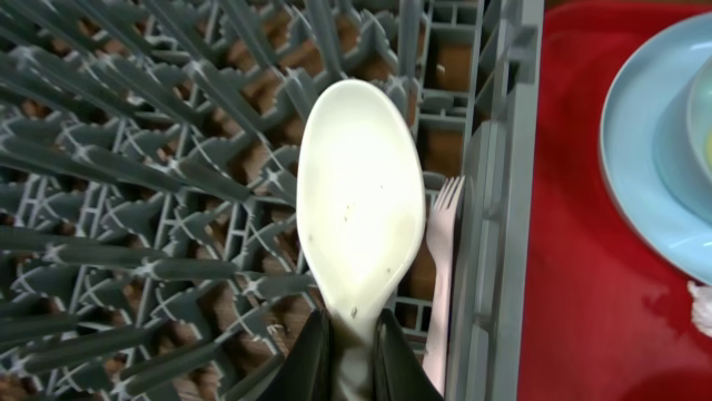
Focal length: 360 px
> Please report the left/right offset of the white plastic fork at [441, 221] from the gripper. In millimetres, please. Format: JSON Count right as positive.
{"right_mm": 51}
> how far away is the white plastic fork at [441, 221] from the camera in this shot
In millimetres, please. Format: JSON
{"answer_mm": 214}
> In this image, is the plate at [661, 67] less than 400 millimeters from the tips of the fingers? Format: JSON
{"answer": true}
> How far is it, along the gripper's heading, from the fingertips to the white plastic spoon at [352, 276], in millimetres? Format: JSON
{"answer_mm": 7}
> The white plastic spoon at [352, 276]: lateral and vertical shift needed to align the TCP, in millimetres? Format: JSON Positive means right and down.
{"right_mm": 0, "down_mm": -12}
